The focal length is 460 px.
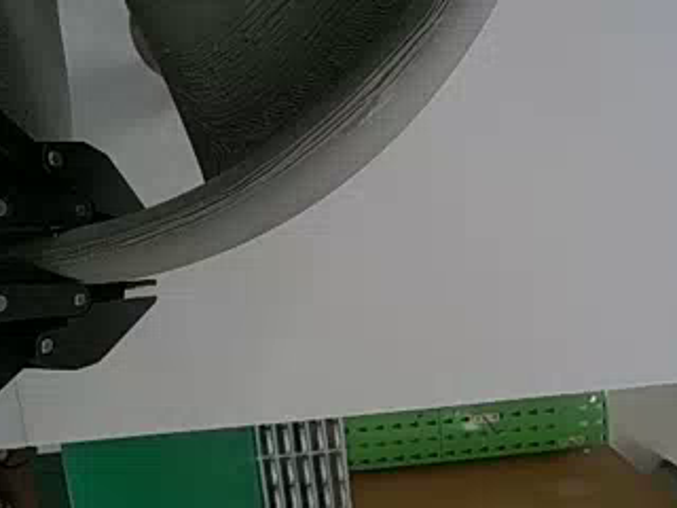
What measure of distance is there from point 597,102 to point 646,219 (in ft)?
0.33

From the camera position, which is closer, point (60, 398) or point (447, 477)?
point (60, 398)

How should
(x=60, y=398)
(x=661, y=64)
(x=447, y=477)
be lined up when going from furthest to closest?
1. (x=447, y=477)
2. (x=60, y=398)
3. (x=661, y=64)

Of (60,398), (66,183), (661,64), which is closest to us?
(66,183)

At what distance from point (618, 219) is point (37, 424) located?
1.666ft

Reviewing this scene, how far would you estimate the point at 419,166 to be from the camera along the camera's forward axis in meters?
0.36

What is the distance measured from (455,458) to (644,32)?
1.26 m

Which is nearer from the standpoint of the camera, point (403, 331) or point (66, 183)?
point (66, 183)

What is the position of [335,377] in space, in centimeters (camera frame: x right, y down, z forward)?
(-0.3, 10.2, 37.6)

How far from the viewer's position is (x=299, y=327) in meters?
0.37

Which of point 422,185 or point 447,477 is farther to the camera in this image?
point 447,477

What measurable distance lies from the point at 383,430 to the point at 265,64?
52.33 inches

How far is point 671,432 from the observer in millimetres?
1393

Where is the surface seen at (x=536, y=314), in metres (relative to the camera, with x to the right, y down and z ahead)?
(0.161, 0.049, 0.370)

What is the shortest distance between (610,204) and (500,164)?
95mm

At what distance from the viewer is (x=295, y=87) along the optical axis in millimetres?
121

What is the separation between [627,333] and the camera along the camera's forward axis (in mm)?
372

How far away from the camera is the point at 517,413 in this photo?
131.7 cm

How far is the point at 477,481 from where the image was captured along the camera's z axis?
124.3 centimetres

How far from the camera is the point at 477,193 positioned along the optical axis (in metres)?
0.36

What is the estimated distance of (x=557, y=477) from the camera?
1.23m

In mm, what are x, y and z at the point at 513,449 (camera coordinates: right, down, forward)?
(512, 576, 1326)

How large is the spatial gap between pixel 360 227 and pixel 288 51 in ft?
0.81
